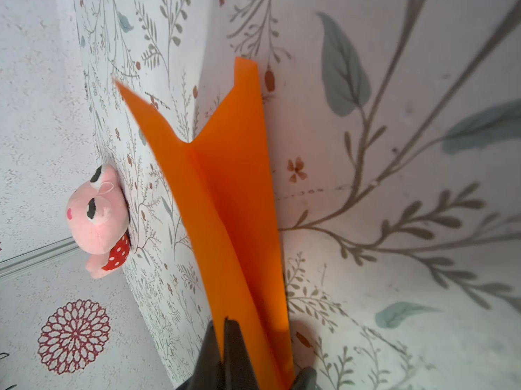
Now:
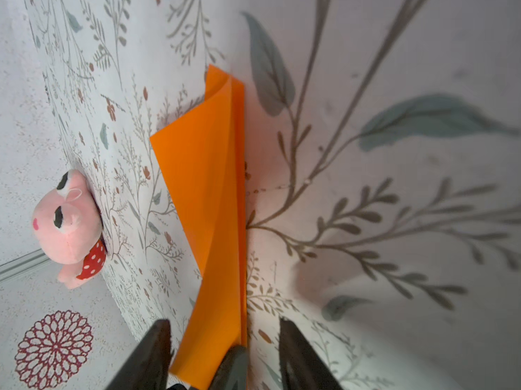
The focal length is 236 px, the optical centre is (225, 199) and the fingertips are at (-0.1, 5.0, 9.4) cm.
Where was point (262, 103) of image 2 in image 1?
[330, 103]
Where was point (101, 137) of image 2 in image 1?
[140, 134]
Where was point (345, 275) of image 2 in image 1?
[409, 281]
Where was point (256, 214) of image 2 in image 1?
[308, 215]
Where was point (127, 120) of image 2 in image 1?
[171, 117]
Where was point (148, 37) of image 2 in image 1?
[205, 37]
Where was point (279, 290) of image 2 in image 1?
[326, 292]
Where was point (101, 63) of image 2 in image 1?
[150, 62]
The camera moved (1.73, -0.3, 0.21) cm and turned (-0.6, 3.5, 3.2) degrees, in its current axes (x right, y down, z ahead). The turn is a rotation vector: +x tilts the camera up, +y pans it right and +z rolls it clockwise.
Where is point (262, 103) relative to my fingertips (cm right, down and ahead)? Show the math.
Match in image 1: (330, 103)
Lens distortion: small
With the camera's turn undone = (330, 103) rotated by (0.6, -3.5, -3.2) degrees = (308, 97)
Disparity in x = 308 - 262 = 46 px
Pixels from centre = 308 - 225 = 83 px
Depth = (focal length * move right - pixels from centre * move ahead) / disparity = (236 * 1.73 - 83 * 0.21) / 46 = (408.28 - 17.43) / 46 = 390.85 / 46 = 8.5 cm
Right of the camera ≈ 1.4 cm
Down from the camera ≈ -3.3 cm
Offset = (right, down, depth) - fingertips = (1.4, -3.3, 8.5) - (-0.1, 5.0, 9.4) = (1.5, -8.3, -0.9) cm
Would the fingertips close on that exact spot? no
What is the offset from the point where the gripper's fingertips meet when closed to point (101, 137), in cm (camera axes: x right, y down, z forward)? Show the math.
Match in image 1: (140, 134)
Lens distortion: small
With the camera's turn undone = (140, 134) rotated by (0.6, -3.5, -3.2) degrees = (119, 135)
Disparity in x = 119 - 101 = 18 px
Pixels from centre = 119 - 225 = -106 px
Depth = (focal length * move right - pixels from centre * move ahead) / disparity = (236 * 1.73 - (-106) * 0.21) / 18 = (408.28 - (-22.26)) / 18 = 430.54 / 18 = 23.9 cm
Right of the camera ≈ -12.6 cm
Down from the camera ≈ -5.9 cm
Offset = (right, down, depth) - fingertips = (-12.6, -5.9, 23.9) - (-0.1, 5.0, 9.4) = (-12.5, -10.9, 14.5) cm
Would the fingertips close on that exact spot? no
